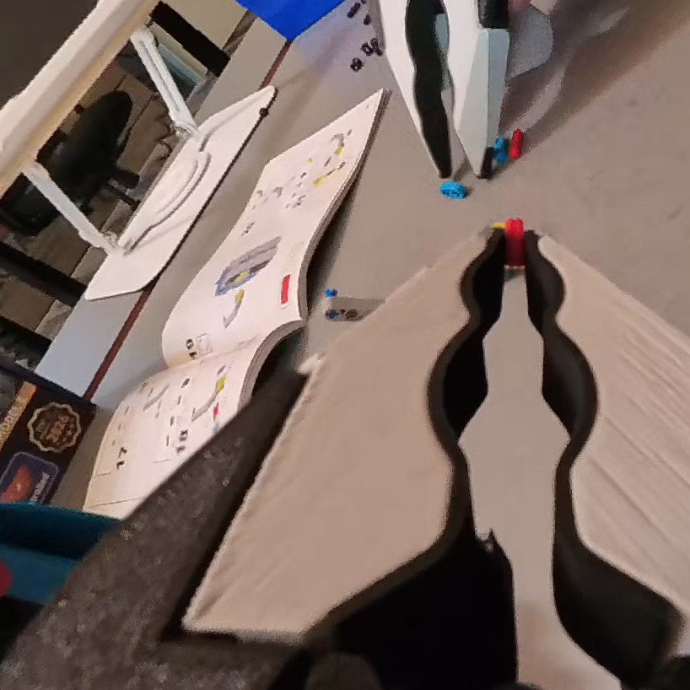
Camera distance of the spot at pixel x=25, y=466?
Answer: about 48.3 centimetres
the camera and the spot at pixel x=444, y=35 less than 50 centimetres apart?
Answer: yes
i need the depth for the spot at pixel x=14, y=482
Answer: about 47.8 centimetres
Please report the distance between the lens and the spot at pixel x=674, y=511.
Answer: about 6.9 centimetres
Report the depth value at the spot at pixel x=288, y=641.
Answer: about 6.8 centimetres
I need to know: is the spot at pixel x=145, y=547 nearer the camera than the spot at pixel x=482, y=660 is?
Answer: yes
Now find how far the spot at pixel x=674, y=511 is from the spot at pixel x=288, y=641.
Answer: about 4.1 centimetres
